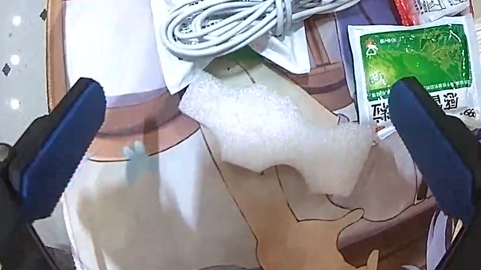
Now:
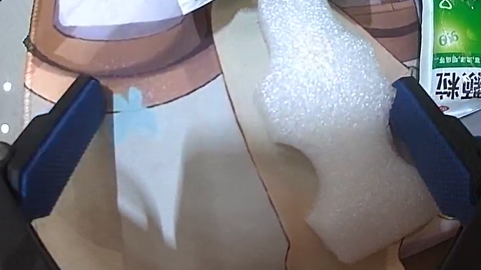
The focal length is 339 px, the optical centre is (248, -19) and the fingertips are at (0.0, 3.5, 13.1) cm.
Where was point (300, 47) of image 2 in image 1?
[256, 107]
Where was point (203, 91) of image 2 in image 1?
[188, 141]
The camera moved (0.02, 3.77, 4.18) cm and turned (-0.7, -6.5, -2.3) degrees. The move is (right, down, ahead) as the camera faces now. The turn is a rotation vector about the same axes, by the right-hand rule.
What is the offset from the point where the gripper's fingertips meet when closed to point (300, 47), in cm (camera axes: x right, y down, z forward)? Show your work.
Same point in image 1: (256, 107)
Lens distortion: too large to triangulate
Depth ≈ 11.3 cm
Right of the camera = (x - centre x) × depth / focal length = (300 - 248) × 11.3 / 339 = 1.7 cm
Down from the camera = (y - centre y) × depth / focal length = (47 - (-19)) × 11.3 / 339 = 2.2 cm
From the fingertips = (right, down, depth) - fingertips = (1.7, 2.2, 11.3) - (0.0, 3.5, 13.1) = (1.7, -1.3, -1.8) cm
Between the fingers? maybe
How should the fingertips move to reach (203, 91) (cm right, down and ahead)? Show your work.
Same point in image 1: (188, 141)
Lens distortion: too large to triangulate
Depth ≈ 11.3 cm
Right of the camera ≈ -1.6 cm
Down from the camera ≈ 3.8 cm
From the fingertips = (right, down, depth) - fingertips = (-1.6, 3.8, 11.3) - (0.0, 3.5, 13.1) = (-1.6, 0.3, -1.8) cm
Between the fingers? yes
